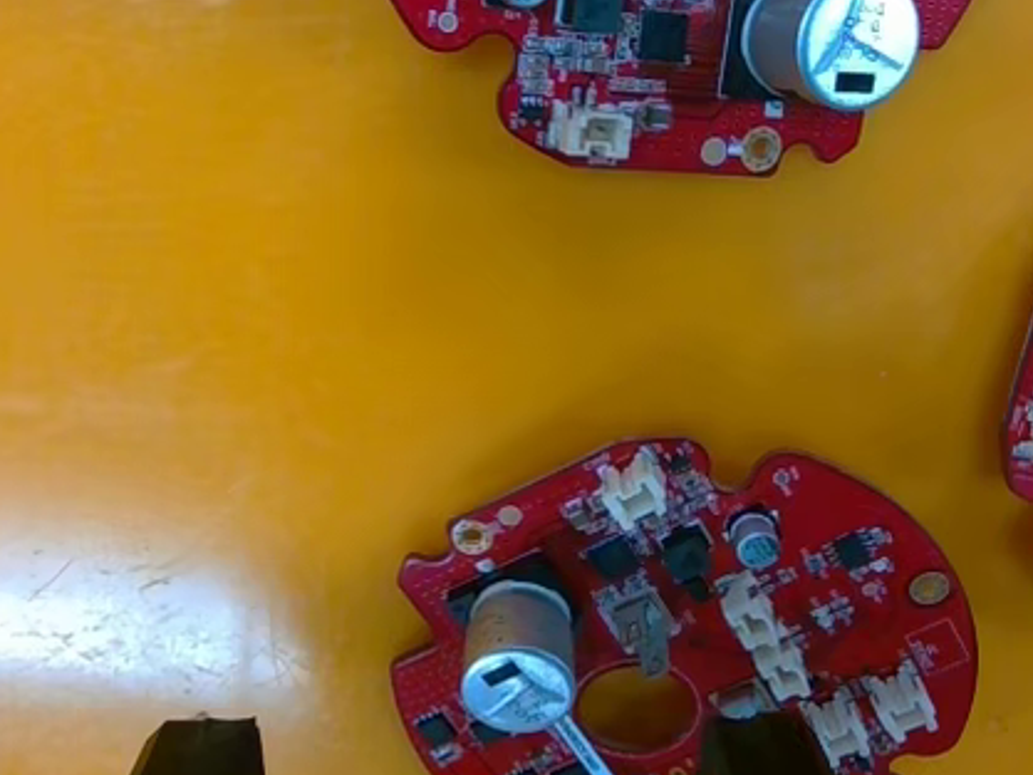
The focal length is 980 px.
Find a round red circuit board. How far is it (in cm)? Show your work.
Pixel: (860, 595)
Edges: (411, 738), (956, 578)
Size in pixels = √((956 − 411)² + (738 − 578)²) = 568 px
Actual size ≈ 9.0 cm
Depth = focal length × actual size ÷ size in pixels = 980 × 9.0 ÷ 568 = 15.5 cm
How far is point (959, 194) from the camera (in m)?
0.14
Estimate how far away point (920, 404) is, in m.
0.15
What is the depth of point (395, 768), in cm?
16.6
